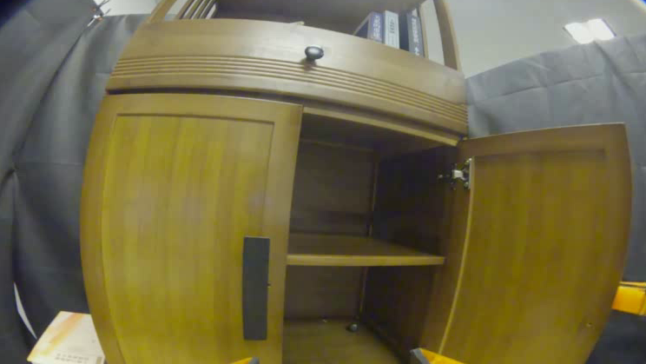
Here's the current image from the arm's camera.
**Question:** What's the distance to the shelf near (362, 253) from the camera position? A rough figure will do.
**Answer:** about 43 cm

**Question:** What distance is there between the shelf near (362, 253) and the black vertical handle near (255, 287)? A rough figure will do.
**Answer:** about 19 cm

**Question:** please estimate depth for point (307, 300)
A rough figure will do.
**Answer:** about 74 cm

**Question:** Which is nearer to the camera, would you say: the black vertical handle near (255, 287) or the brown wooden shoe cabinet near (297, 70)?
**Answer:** the black vertical handle

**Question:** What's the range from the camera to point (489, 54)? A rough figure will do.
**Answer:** about 120 cm

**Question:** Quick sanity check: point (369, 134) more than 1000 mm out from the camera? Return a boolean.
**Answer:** false

